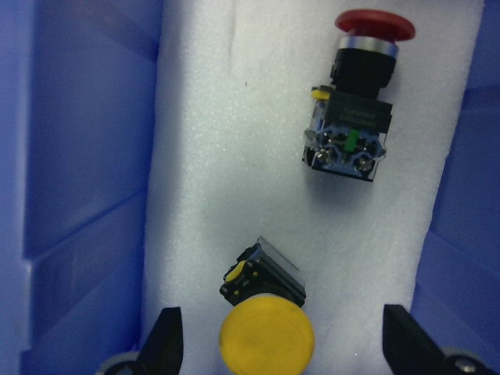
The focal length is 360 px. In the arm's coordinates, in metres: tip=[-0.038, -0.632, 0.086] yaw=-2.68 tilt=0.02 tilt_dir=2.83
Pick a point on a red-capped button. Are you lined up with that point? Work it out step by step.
Red-capped button: at (387, 26)
Going straight down, the gripper lands at: (280, 318)
Gap right in the image ≈ 0.055 m
Gap up in the image ≈ 0.130 m
Image right, in the arm's axes = (cos(yaw), sin(yaw)) = (cos(-2.68), sin(-2.68)) = (-0.895, -0.445)
Image up, in the arm's axes = (-sin(yaw), cos(yaw)) = (0.445, -0.895)
Move = gap right × image right + gap up × image up = 0.055 × (-0.895, -0.445) + 0.130 × (0.445, -0.895) = (0.009, -0.141) m
Target = tip + move = (-0.038, -0.632) + (0.009, -0.141) = (-0.029, -0.773) m
Length of the move = √(0.009² + (-0.141)²) = 0.141 m
Lined up (within 0.02 m)? 0.141 ≥ 0.02, so no
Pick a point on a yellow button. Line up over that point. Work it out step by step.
Yellow button: at (266, 339)
Going straight down, the gripper lands at: (280, 318)
Gap right in the image ≈ -0.007 m
Gap up in the image ≈ 0.000 m
Image right, in the arm's axes = (cos(yaw), sin(yaw)) = (cos(-2.68), sin(-2.68)) = (-0.895, -0.445)
Image up, in the arm's axes = (-sin(yaw), cos(yaw)) = (0.445, -0.895)
Move = gap right × image right + gap up × image up = -0.007 × (-0.895, -0.445) + 0.000 × (0.445, -0.895) = (0.006, 0.003) m
Target = tip + move = (-0.038, -0.632) + (0.006, 0.003) = (-0.032, -0.629) m
Length of the move = √(0.006² + 0.003²) = 0.007 m
Lined up to begin with (within 0.02 m)? 0.007 < 0.02, so yes
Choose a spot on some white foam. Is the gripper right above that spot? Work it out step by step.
White foam: at (242, 62)
Going straight down, the gripper lands at: (280, 318)
Gap right in the image ≈ -0.015 m
Gap up in the image ≈ 0.120 m
Image right, in the arm's axes = (cos(yaw), sin(yaw)) = (cos(-2.68), sin(-2.68)) = (-0.895, -0.445)
Image up, in the arm's axes = (-sin(yaw), cos(yaw)) = (0.445, -0.895)
Move = gap right × image right + gap up × image up = -0.015 × (-0.895, -0.445) + 0.120 × (0.445, -0.895) = (0.067, -0.101) m
Target = tip + move = (-0.038, -0.632) + (0.067, -0.101) = (0.029, -0.733) m
Length of the move = √(0.067² + (-0.101)²) = 0.121 m
Lined up (within 0.02 m)? 0.121 ≥ 0.02, so no
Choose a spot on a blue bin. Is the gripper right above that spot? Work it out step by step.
Blue bin: at (79, 58)
Going straight down, the gripper lands at: (280, 318)
Gap right in the image ≈ -0.070 m
Gap up in the image ≈ 0.106 m
Image right, in the arm's axes = (cos(yaw), sin(yaw)) = (cos(-2.68), sin(-2.68)) = (-0.895, -0.445)
Image up, in the arm's axes = (-sin(yaw), cos(yaw)) = (0.445, -0.895)
Move = gap right × image right + gap up × image up = -0.070 × (-0.895, -0.445) + 0.106 × (0.445, -0.895) = (0.110, -0.064) m
Target = tip + move = (-0.038, -0.632) + (0.110, -0.064) = (0.072, -0.696) m
Length of the move = √(0.110² + (-0.064)²) = 0.127 m
Lined up (within 0.02 m)? 0.127 ≥ 0.02, so no
